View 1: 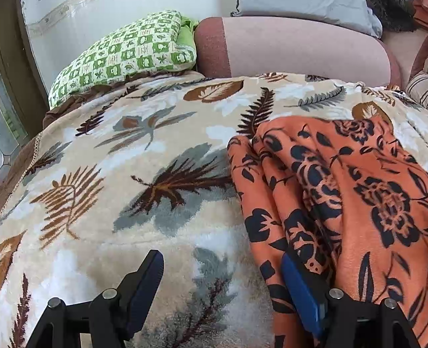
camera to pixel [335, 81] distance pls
476 mm
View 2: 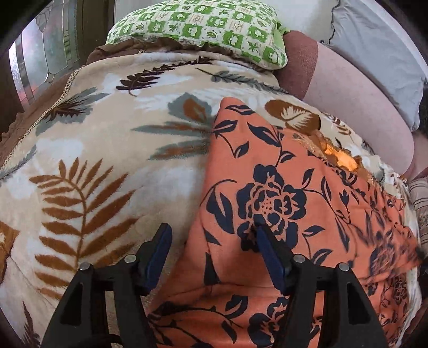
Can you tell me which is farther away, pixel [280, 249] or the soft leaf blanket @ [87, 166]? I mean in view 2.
the soft leaf blanket @ [87, 166]
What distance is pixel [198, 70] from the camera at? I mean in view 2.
267 mm
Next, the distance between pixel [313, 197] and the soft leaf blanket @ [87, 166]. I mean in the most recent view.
231 mm
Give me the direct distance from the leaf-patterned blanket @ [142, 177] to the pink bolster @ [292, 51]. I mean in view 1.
588 mm
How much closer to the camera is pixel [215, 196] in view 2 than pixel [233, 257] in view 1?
36 mm
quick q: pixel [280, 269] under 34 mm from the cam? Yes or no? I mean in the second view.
no
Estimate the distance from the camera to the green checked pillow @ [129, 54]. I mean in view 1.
471 mm
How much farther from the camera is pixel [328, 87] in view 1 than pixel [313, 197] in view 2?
301 mm
